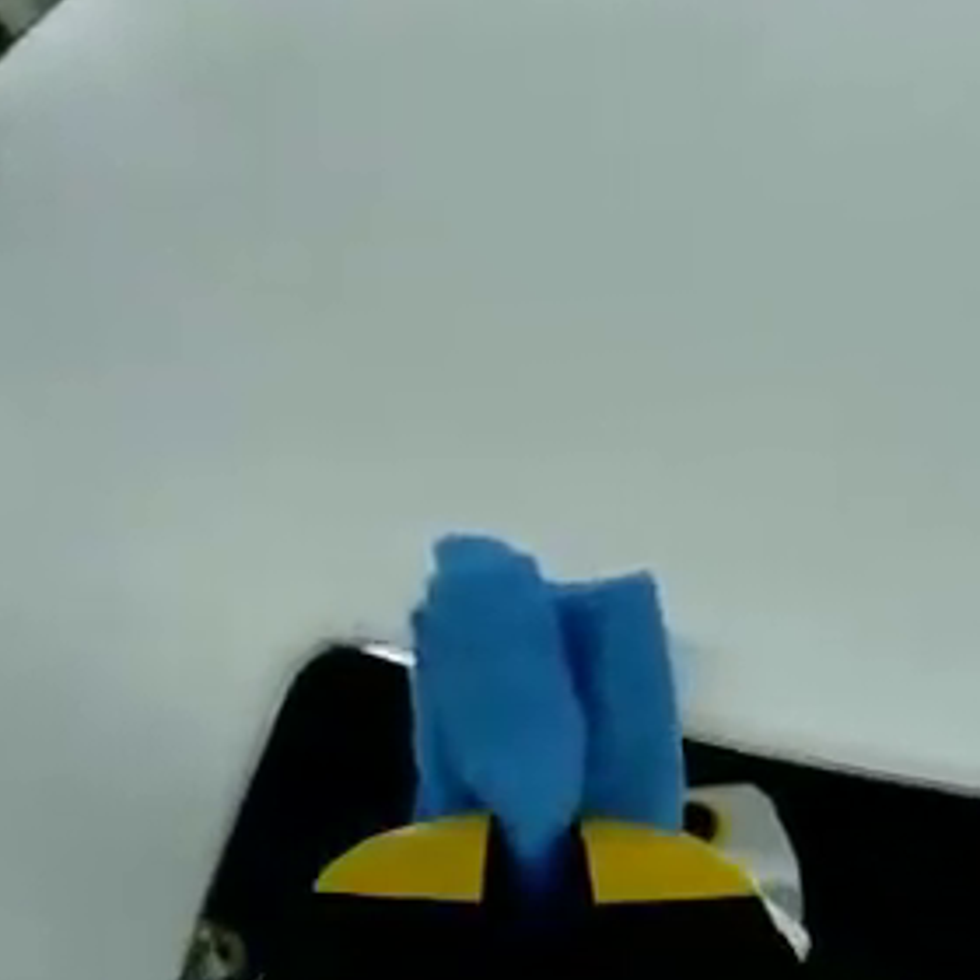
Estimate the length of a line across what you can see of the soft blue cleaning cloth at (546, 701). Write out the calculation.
Real span ~ 4.2 cm
Endpoints: (414, 701), (673, 701)
Apparent span = 673 - 414 = 259 px
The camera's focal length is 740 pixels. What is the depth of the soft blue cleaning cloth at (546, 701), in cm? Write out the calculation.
Distance = focal length * real span / apparent span = 740 * 4.2 / 259 = 12.0 cm
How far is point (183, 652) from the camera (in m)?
0.17
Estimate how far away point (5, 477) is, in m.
0.22
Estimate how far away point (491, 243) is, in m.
0.20
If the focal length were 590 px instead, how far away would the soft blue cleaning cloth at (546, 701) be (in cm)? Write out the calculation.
Distance = focal length * real span / apparent span = 590 * 4.2 / 259 = 9.6 cm
